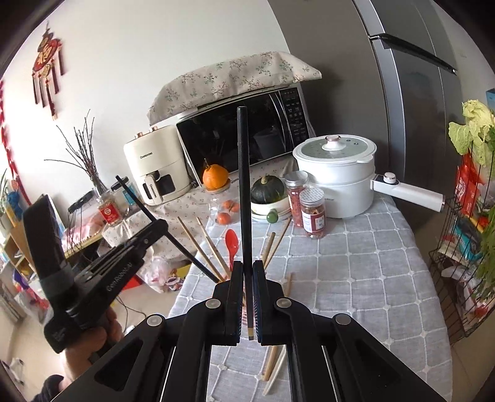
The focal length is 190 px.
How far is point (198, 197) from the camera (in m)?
0.726
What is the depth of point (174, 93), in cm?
45.9
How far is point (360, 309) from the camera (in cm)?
27.4
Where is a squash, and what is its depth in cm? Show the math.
Position in the image: (269, 189)
Edge pixels: (265, 175), (269, 203)
Apparent size = √((269 - 265)² + (203 - 175)²) = 28 px
Physical size ≈ 8.3 cm
Distance from the camera = focal length · physical size / apparent size = 190 · 8.3 / 28 = 56.3 cm
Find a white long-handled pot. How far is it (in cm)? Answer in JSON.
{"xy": [339, 164], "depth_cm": 37.3}
